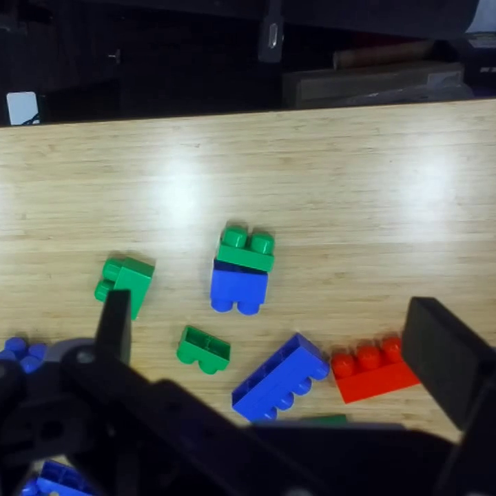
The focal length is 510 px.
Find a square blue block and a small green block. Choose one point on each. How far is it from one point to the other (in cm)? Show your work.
Square blue block: pixel (295, 366), depth ≈ 62.5 cm
Small green block: pixel (127, 274), depth ≈ 59.4 cm
Difference across the image ≈ 23.5 cm
Depth difference = 62.5 − 59.4 = 3.1 cm
Distance = √(difference across the image² + depth difference²) = √(23.5² + 3.1²) = 23.7 cm
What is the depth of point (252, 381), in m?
0.655
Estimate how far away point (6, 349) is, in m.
0.638
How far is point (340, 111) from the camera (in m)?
0.532
